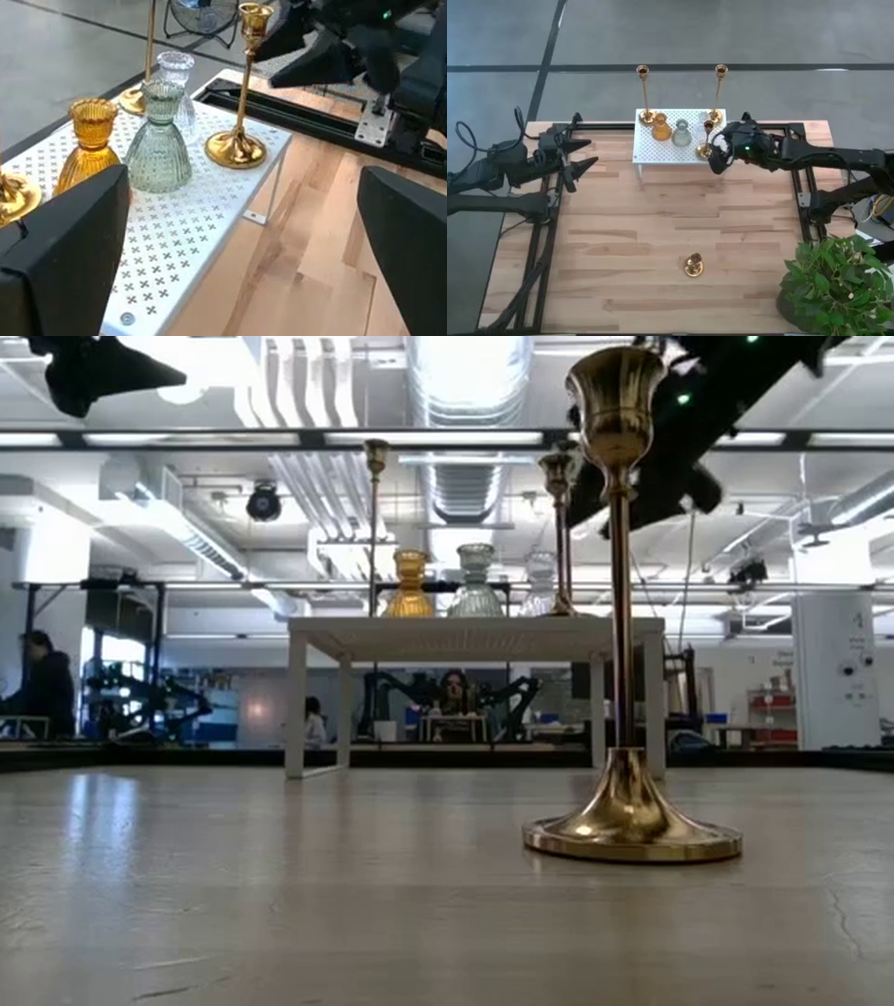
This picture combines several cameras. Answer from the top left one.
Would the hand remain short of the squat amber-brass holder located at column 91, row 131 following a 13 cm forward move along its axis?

yep

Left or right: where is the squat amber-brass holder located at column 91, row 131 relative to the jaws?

From what I can see, left.

